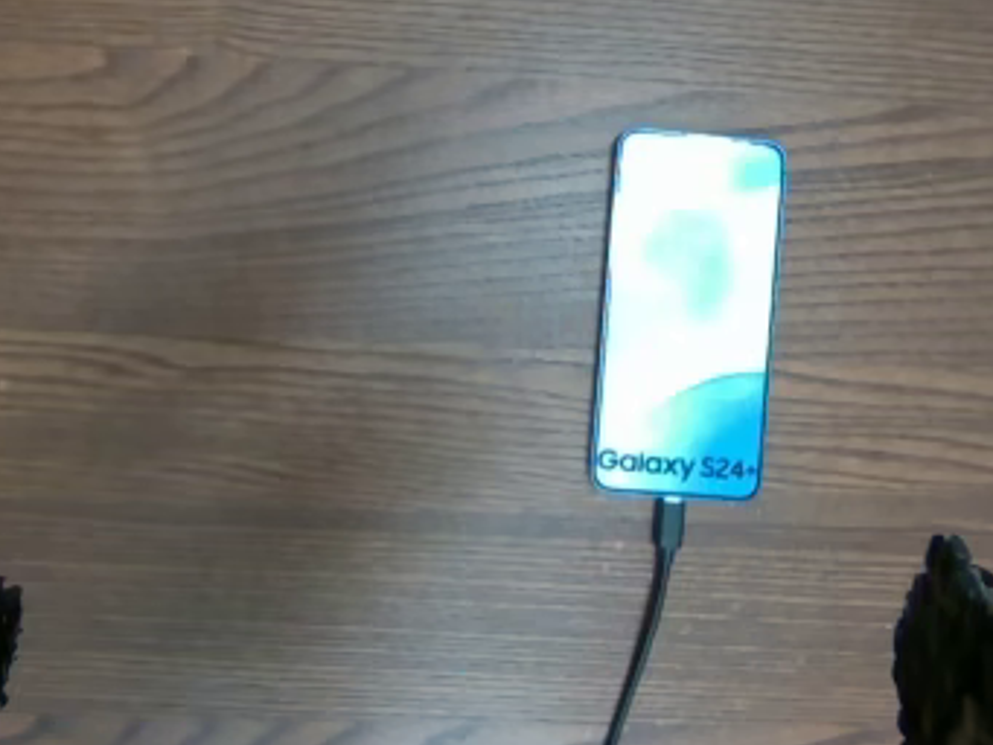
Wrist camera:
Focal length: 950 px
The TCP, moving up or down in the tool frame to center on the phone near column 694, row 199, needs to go 82 mm down.
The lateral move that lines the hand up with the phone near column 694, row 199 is 98 mm to the right.
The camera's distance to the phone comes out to 413 mm.
